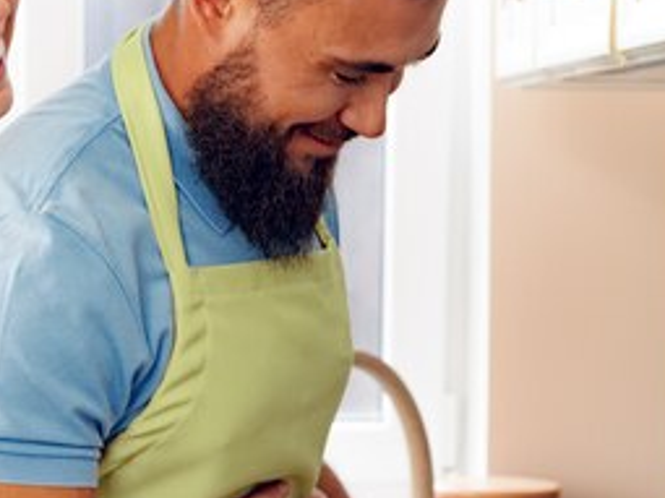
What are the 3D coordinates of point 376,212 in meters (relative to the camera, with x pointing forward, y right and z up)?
(3.14, 0.06, 0.05)

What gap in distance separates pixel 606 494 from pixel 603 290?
0.90ft

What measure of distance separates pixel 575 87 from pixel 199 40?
1199 mm

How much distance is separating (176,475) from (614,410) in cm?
152

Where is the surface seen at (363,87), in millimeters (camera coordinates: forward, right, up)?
(1557, 22, 114)

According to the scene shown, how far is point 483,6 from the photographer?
9.99 ft

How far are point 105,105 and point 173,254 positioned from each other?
4.9 inches

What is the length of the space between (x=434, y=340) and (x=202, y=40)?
1.57 m

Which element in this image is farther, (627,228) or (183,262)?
(627,228)

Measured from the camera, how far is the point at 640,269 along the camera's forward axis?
9.85 ft

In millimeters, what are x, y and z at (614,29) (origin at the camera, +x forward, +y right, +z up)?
(2143, 271, 211)

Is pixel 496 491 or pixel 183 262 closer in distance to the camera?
pixel 183 262

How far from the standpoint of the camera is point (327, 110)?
155 cm

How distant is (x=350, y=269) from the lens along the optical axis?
3.15 meters

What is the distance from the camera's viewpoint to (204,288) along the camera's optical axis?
5.06 ft

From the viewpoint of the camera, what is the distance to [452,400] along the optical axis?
10.1 feet

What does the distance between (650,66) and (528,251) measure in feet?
2.74

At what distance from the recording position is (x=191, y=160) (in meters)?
1.57

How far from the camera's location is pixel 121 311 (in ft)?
4.85

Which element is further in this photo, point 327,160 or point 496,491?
point 496,491

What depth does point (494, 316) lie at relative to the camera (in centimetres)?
298
